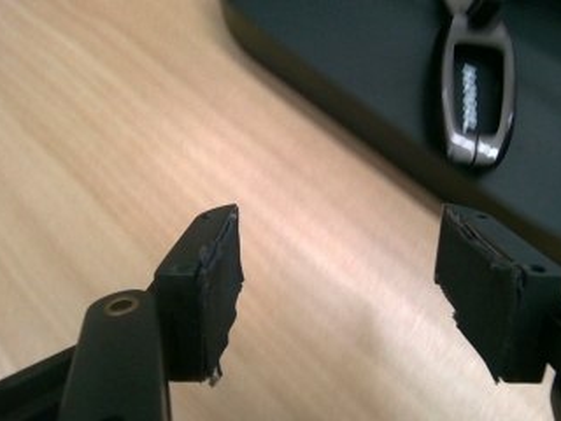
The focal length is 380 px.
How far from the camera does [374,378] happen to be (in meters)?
0.15

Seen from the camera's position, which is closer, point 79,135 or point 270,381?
point 270,381

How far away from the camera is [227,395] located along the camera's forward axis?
5.99 inches

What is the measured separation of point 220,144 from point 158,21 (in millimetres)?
97

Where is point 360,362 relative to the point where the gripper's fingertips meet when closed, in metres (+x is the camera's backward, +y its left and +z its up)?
(-0.041, -0.016, -0.055)

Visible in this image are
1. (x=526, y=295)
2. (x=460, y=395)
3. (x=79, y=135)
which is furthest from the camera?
(x=79, y=135)

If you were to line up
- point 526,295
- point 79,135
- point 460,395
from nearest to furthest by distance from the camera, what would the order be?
point 526,295 < point 460,395 < point 79,135

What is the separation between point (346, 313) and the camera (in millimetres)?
160

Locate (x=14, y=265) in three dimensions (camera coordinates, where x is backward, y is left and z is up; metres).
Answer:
(-0.180, 0.120, -0.025)

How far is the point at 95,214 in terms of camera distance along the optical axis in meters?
0.19

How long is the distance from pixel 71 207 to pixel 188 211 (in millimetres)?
57

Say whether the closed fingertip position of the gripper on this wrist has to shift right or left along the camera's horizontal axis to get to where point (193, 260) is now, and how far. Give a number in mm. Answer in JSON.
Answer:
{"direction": "left", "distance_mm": 33}

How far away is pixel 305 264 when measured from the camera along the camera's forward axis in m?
0.17

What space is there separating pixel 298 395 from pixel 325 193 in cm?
8.8

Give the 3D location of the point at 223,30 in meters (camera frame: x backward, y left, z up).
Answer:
(-0.226, 0.033, 0.106)

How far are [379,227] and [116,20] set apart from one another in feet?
0.65

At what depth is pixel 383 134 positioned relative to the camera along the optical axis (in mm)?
173

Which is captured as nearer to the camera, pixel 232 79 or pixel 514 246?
pixel 514 246

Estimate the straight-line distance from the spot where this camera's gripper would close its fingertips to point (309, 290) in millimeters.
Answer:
60

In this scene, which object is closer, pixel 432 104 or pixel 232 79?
pixel 432 104

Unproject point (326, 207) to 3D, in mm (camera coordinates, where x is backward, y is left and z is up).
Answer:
(-179, -22, 1)

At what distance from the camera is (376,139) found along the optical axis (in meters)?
0.18

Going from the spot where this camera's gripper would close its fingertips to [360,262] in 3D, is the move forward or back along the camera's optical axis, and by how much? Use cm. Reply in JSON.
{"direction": "forward", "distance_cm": 5.6}

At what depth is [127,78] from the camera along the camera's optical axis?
0.22m

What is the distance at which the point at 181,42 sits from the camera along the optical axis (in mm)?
224

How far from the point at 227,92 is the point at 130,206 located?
78 mm

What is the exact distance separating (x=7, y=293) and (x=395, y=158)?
185 millimetres
